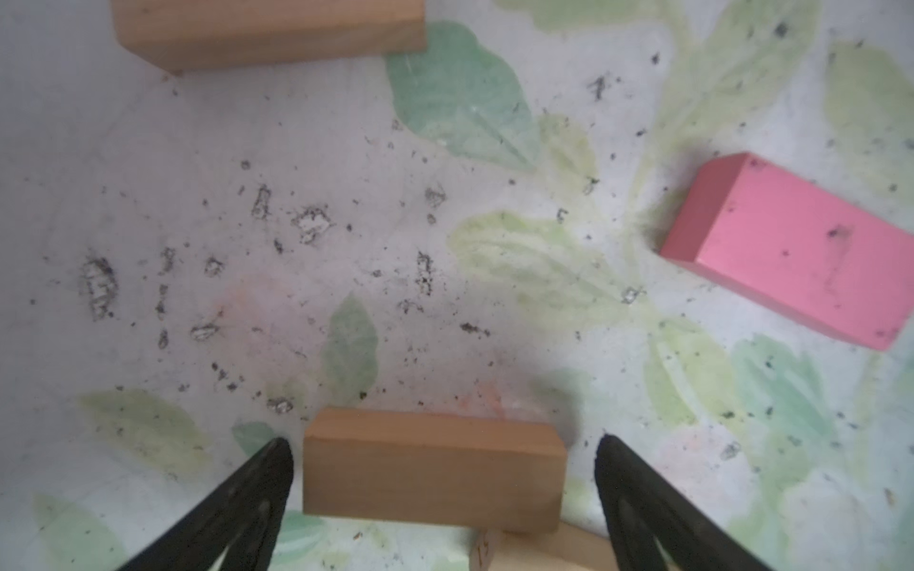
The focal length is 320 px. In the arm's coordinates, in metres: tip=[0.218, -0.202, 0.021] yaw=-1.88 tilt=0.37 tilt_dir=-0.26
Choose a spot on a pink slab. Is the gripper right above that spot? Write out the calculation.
Pink slab: at (763, 232)
Spot straight below the gripper: (442, 460)
Gap right in the image ≈ 0.083 m
Gap up in the image ≈ 0.061 m
Image right, in the arm's axes = (cos(yaw), sin(yaw)) = (cos(-1.88), sin(-1.88)) = (-0.304, -0.953)
Image up, in the arm's axes = (-sin(yaw), cos(yaw)) = (0.953, -0.304)
Move = gap right · image right + gap up · image up = 0.083 · (-0.304, -0.953) + 0.061 · (0.953, -0.304) = (0.033, -0.098) m
New position = tip + move = (0.218, -0.202) + (0.033, -0.098) = (0.251, -0.300) m
Distance to move = √(0.033² + (-0.098)²) = 0.103 m
Lined up (within 0.02 m)? 0.103 ≥ 0.02, so no
